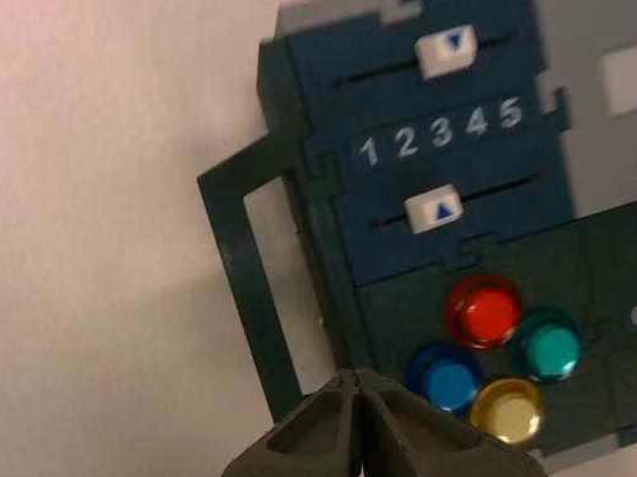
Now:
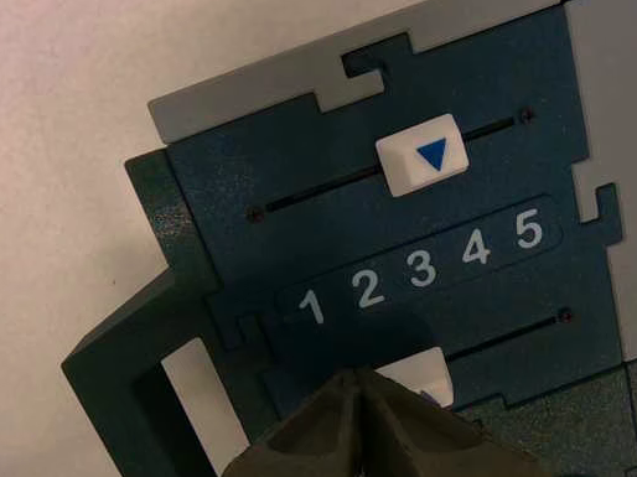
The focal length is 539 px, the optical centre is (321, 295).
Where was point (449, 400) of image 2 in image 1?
[459, 223]
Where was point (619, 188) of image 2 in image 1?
[568, 92]
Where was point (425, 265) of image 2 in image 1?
[444, 130]
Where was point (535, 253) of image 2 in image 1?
[516, 129]
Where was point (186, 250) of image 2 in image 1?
[291, 106]
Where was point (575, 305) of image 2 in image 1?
[542, 170]
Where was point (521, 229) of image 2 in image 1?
[507, 111]
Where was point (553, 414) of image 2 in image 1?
[529, 252]
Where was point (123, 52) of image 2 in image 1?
[224, 24]
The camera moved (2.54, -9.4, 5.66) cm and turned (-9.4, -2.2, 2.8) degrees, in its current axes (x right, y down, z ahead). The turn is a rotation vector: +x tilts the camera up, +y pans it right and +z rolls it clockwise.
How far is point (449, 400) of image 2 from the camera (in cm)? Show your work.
Same point in image 1: (459, 223)
Lens distortion: small
Corrected for the turn = (459, 223) rotated by (9.4, 2.2, -2.8) degrees = (481, 121)
Shift in y = 121 - 400 = -279 px
Pixels from centre = 121 - 295 = -174 px
Depth = (focal length * move down - pixels from centre * move ahead) / shift = (539 * (-9.4) - (-174) * 5.66) / (-279) = (-5066.6 - (-984.84)) / (-279) = -4081.76 / (-279) = 14.6 cm
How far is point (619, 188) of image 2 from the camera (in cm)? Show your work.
Same point in image 1: (568, 92)
Lens distortion: small
Corrected for the turn = (568, 92) rotated by (9.4, 2.2, -2.8) degrees = (602, -36)
Shift in y = -36 - 188 = -224 px
Pixels from centre = -36 - 295 = -331 px
Depth = (focal length * move down - pixels from centre * move ahead) / shift = (539 * (-9.4) - (-331) * 5.66) / (-224) = (-5066.6 - (-1873.46)) / (-224) = -3193.14 / (-224) = 14.3 cm
